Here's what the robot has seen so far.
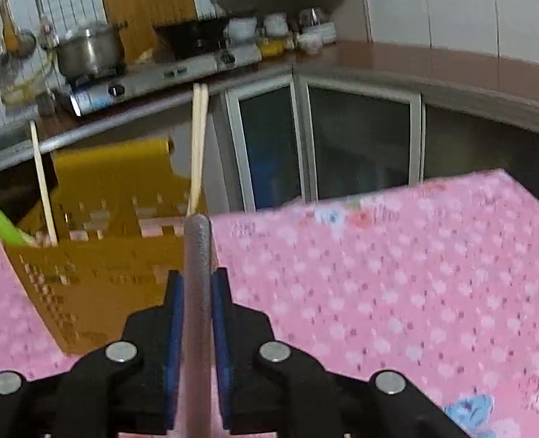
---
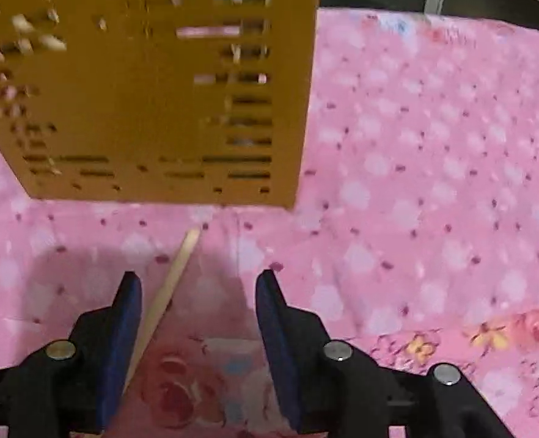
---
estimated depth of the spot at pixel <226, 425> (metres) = 0.13
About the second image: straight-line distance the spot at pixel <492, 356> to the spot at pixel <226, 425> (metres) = 0.12
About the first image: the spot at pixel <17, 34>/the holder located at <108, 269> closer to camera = holder located at <108, 269>
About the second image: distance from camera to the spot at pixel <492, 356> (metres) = 0.15
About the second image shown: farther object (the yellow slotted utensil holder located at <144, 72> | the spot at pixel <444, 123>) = spot at pixel <444, 123>
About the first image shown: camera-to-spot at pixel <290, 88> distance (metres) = 1.38
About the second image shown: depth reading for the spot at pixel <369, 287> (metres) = 0.17
